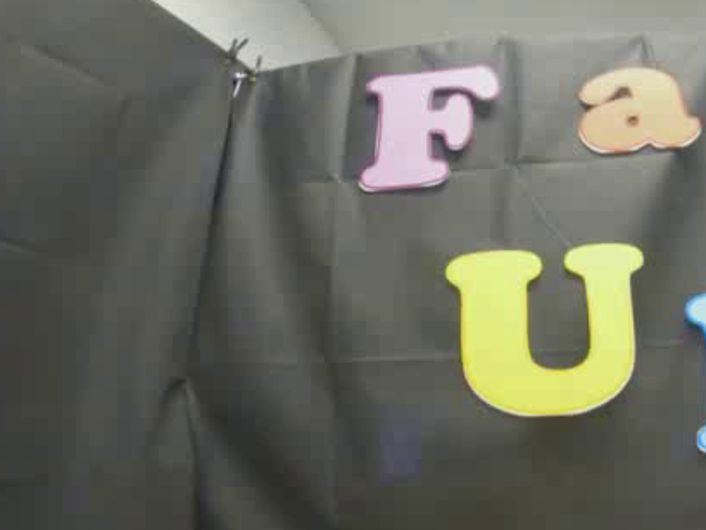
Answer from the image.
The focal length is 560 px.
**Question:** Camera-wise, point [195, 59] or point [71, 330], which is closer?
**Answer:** point [71, 330]

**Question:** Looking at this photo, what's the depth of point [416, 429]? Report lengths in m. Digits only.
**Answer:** 0.935

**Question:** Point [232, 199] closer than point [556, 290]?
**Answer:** no

